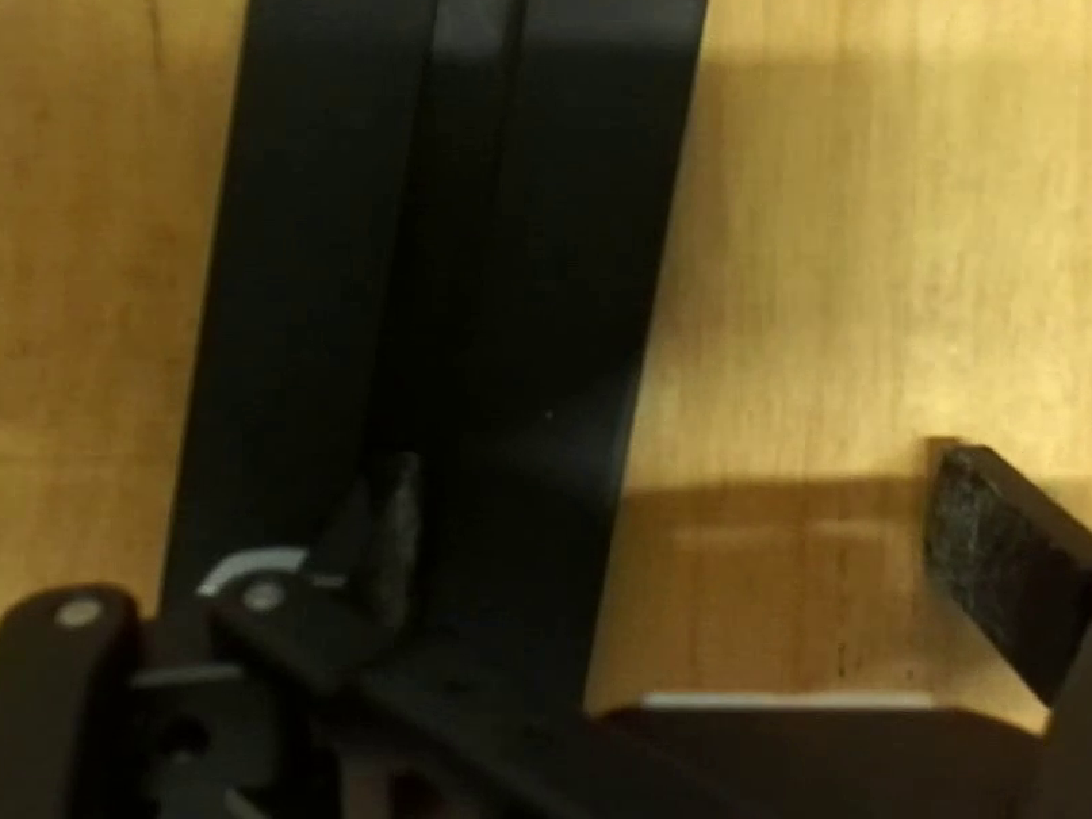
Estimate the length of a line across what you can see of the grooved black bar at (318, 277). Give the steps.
Actual size ≈ 2.6 cm
Edge pixels: (212, 261), (384, 288)
Size in the image = √((384 − 212)² + (288 − 261)²) = 174 px
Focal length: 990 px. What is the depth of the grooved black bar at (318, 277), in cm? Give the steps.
Distance from the camera = focal length × actual size ÷ size in the image = 990 × 2.6 ÷ 174 = 14.8 cm
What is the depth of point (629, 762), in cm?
7.7
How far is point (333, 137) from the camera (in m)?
0.150
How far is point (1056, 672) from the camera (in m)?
0.126
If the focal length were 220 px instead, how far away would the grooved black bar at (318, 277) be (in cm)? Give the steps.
Distance from the camera = focal length × actual size ÷ size in the image = 220 × 2.6 ÷ 174 = 3.3 cm
